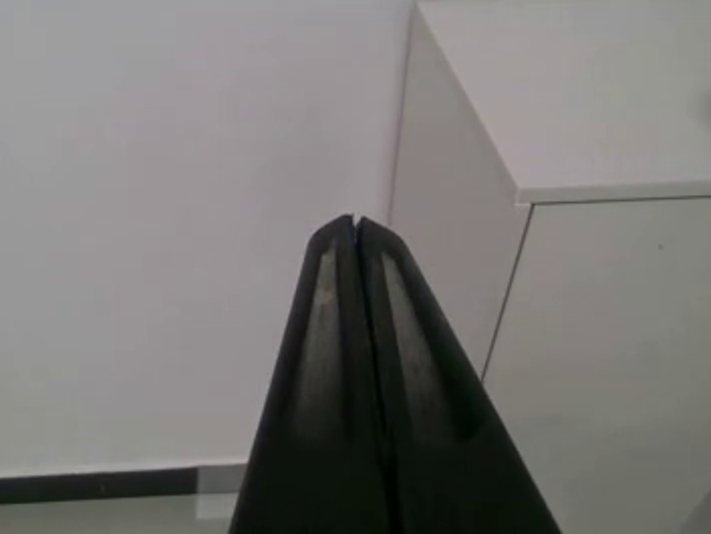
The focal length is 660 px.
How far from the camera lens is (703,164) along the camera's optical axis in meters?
0.36

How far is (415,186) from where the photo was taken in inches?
21.92

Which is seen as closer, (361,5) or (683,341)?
(683,341)

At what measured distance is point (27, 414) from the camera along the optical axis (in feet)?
2.69

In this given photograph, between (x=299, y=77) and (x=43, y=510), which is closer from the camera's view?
(x=299, y=77)

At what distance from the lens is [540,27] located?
50.0 centimetres

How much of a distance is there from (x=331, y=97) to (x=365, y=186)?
10.3cm

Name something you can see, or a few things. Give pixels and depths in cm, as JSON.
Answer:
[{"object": "door", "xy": [669, 361], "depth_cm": 44.8}]

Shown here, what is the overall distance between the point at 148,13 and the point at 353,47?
17.0 cm

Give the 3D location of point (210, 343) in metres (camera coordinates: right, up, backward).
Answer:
(-0.175, -0.091, -0.778)

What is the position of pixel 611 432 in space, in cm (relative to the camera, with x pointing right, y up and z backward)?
(18.5, -12.1, -49.9)

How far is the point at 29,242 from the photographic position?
644mm

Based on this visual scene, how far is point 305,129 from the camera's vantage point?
1.980ft

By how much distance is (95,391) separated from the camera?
812 millimetres

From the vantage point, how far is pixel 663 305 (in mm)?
404

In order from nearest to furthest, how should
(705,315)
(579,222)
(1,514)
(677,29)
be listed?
(579,222)
(705,315)
(677,29)
(1,514)

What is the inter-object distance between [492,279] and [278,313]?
39.7 centimetres

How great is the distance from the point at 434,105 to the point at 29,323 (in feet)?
1.69
